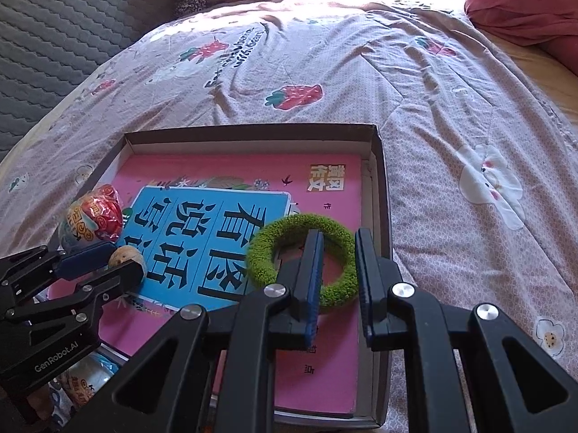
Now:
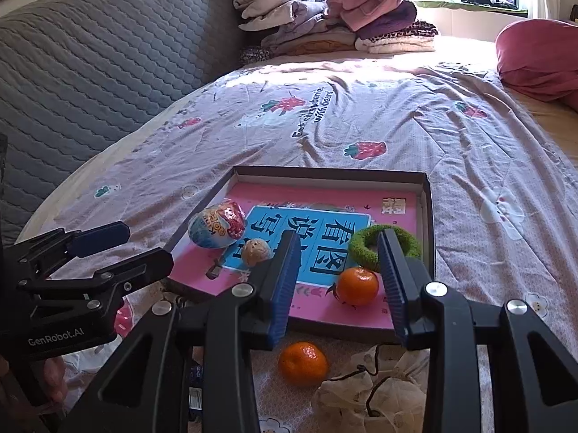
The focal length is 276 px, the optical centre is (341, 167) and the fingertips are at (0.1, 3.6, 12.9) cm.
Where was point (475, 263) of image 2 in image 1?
[458, 274]
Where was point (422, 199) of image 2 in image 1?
[370, 164]
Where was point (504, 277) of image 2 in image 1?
[505, 297]
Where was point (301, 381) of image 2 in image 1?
out of view
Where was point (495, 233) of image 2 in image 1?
[486, 220]
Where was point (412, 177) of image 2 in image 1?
[354, 132]
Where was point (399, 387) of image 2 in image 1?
out of view
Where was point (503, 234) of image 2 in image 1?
[499, 223]
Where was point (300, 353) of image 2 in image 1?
out of view
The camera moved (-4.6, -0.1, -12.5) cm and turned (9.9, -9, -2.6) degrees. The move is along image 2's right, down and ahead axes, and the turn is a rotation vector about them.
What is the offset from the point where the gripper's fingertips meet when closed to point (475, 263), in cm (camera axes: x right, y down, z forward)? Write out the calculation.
Same point in image 1: (458, 274)
Lens distortion: large, but it mostly cancels out here
Without the rotation = (458, 274) rotated by (-9.9, 9, 2.6) degrees = (521, 354)
Shift in y = 354 - 263 = 91 px
Pixels from centre = 354 - 167 = 187 px
Depth = (focal length × move down - pixels from centre × move ahead) / shift = (276 × (-0.1) - 187 × (-12.5)) / 91 = (-27.6 - (-2337.5)) / 91 = 2309.9 / 91 = 25.4 cm
Right of the camera ≈ 14.2 cm
Down from the camera ≈ 10.2 cm
From the fingertips = (right, down, depth) - fingertips = (14.2, 10.2, 25.4) - (0.1, 3.6, 12.9) = (14.1, 6.6, 12.5) cm
Would the fingertips close on that exact spot? no
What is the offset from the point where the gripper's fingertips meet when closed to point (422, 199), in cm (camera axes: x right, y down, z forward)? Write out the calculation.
Same point in image 1: (370, 164)
Lens distortion: small
Without the rotation = (370, 164) rotated by (-9.9, 9, 2.6) degrees = (415, 215)
Shift in y = 215 - 199 = 16 px
Pixels from centre = 215 - 167 = 48 px
Depth = (focal length × move down - pixels from centre × move ahead) / shift = (276 × (-0.1) - 48 × (-12.5)) / 16 = (-27.6 - (-600)) / 16 = 572.4 / 16 = 35.8 cm
Right of the camera ≈ 10.9 cm
Down from the camera ≈ 4.3 cm
From the fingertips = (right, down, depth) - fingertips = (10.9, 4.3, 35.8) - (0.1, 3.6, 12.9) = (10.8, 0.7, 22.9) cm
Would the fingertips close on that exact spot? no
